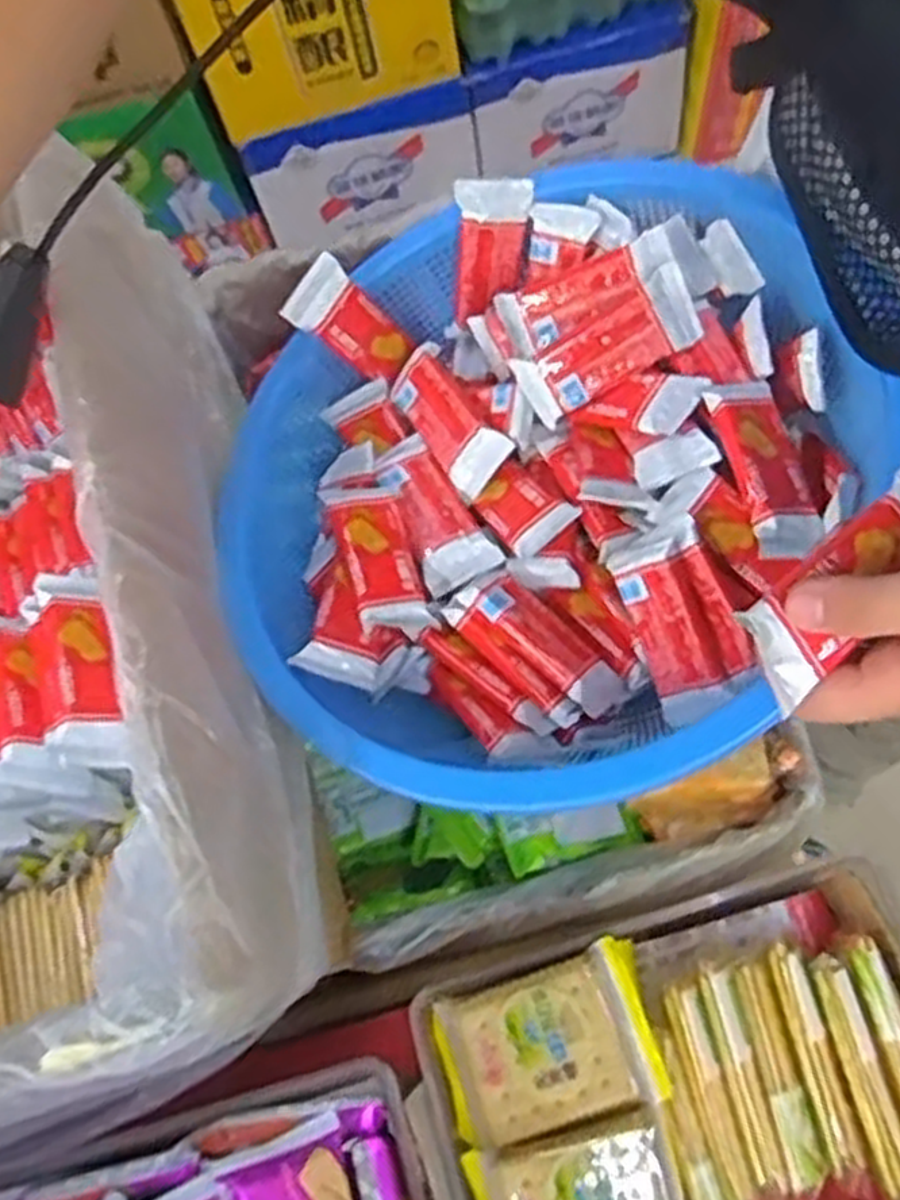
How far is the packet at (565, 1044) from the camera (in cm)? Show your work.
Edge pixels: (444, 1078), (647, 1016)
Physical span ≈ 10.4 cm
Span in pixels = √((647 - 444)² + (1078 - 1016)²) = 212 px
Focal length ≈ 1010 px
Distance = focal length · physical span / span in pixels = 1010 · 10.4 / 212 = 49.5 cm
